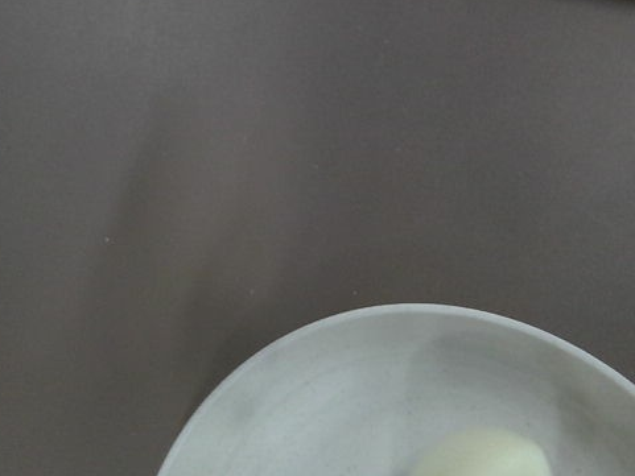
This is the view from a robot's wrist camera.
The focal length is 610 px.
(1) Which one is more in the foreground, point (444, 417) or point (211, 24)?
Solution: Point (444, 417)
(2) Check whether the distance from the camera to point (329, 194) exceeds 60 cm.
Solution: No
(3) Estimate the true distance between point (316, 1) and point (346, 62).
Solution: Roughly 3.7 cm
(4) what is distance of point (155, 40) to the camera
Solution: Roughly 30.7 cm
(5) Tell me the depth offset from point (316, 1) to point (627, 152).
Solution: Roughly -5.9 cm
